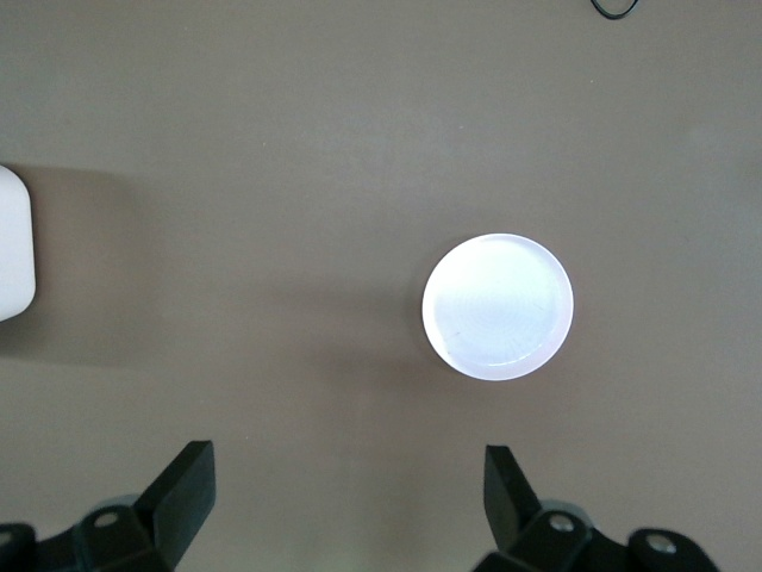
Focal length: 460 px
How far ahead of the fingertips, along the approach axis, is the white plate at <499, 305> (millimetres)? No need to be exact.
413 mm
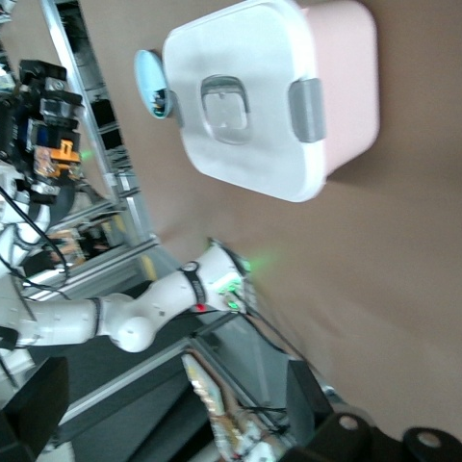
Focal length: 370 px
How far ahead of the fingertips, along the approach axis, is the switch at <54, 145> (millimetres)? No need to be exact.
282 mm
